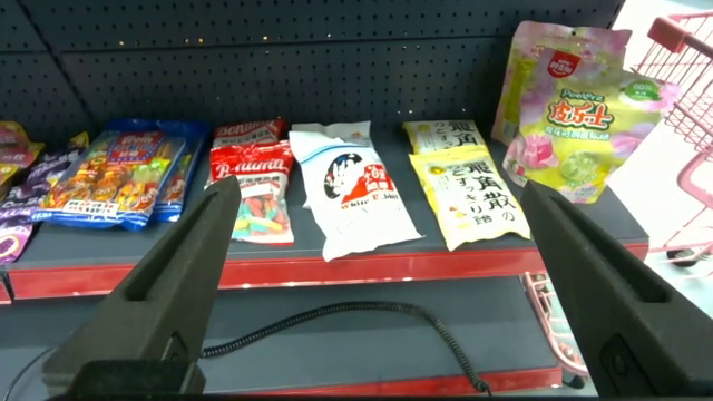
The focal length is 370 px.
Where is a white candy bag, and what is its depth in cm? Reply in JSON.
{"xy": [360, 213], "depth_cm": 46.0}
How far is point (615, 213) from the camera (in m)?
0.523
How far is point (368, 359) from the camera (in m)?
0.737
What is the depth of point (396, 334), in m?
0.767
